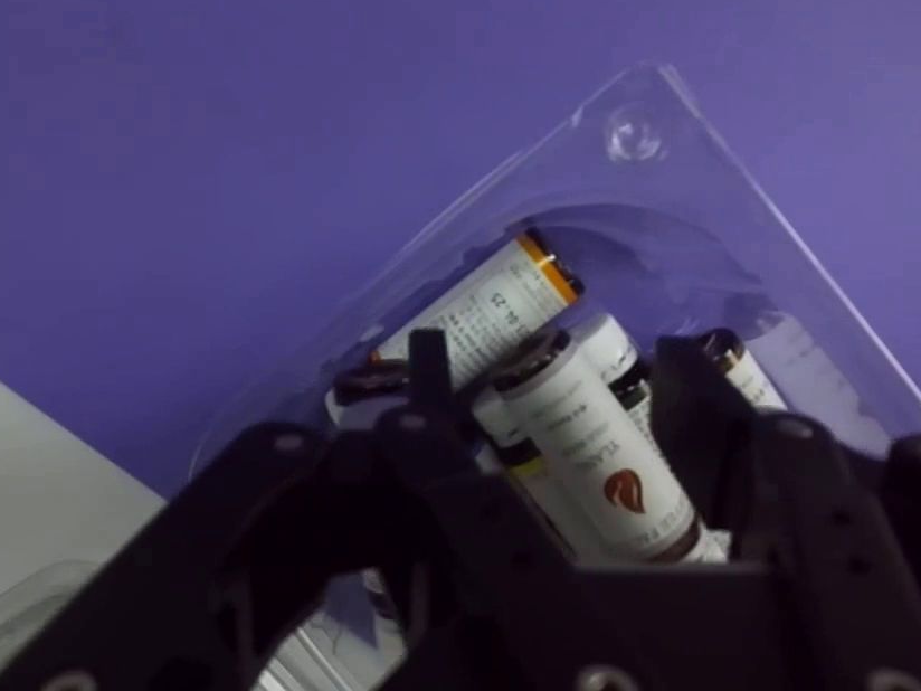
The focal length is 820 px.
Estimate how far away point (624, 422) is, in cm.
19.6
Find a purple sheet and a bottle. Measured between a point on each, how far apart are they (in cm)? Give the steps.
Purple sheet: at (176, 88), depth ≈ 24.0 cm
Bottle: at (568, 413), depth ≈ 19.4 cm
Offset in the image plane ≈ 13.8 cm
Depth offset = 24.0 − 19.4 = 4.6 cm
Straight-line distance = √(offset in the image plane² + depth offset²) = √(13.8² + 4.6²) = 14.5 cm
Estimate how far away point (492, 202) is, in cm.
23.9
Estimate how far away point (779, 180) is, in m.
0.234
